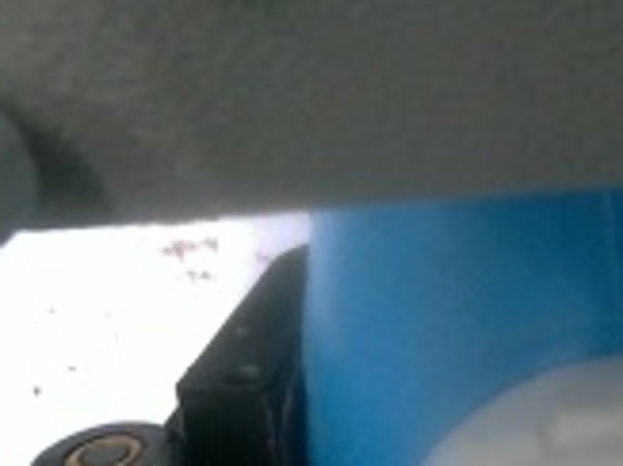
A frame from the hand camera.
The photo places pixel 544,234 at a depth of 6.7 cm.
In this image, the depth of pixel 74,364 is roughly 34.1 cm.
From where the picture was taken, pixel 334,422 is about 7.8 cm away.
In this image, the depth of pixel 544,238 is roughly 6.7 cm.
